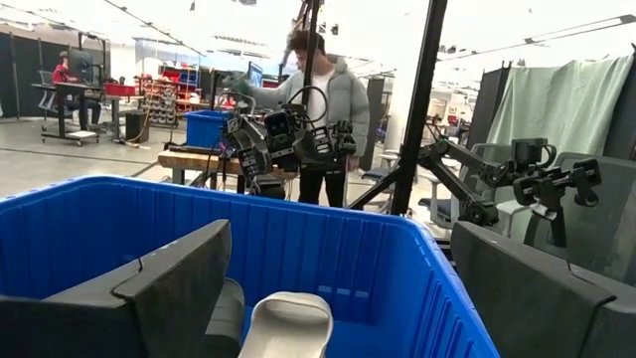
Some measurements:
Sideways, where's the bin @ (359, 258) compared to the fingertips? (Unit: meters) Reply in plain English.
The left/right gap between the gripper fingers and the bin @ (359, 258) measures 0.053 meters to the right.
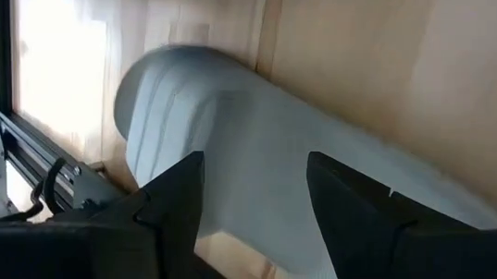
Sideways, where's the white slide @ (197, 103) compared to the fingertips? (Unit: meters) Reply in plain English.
The left/right gap between the gripper fingers and the white slide @ (197, 103) measures 0.030 meters to the left.
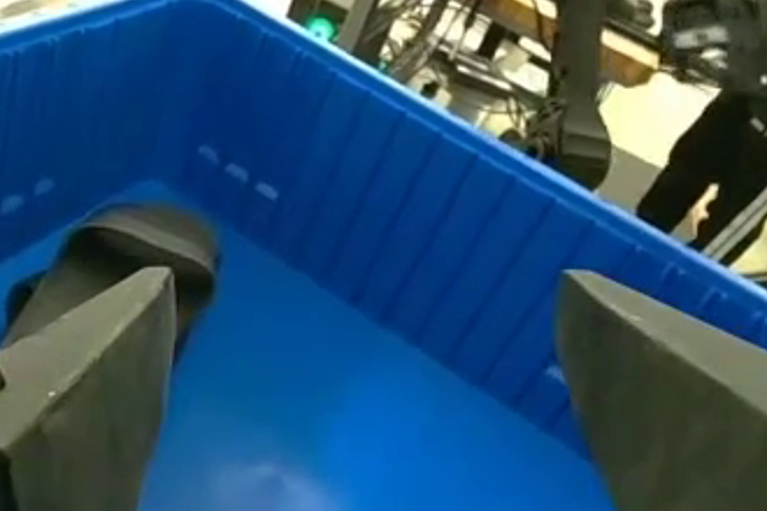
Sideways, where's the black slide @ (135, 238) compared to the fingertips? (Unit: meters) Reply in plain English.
The left/right gap between the gripper fingers and the black slide @ (135, 238) measures 0.128 meters to the left.
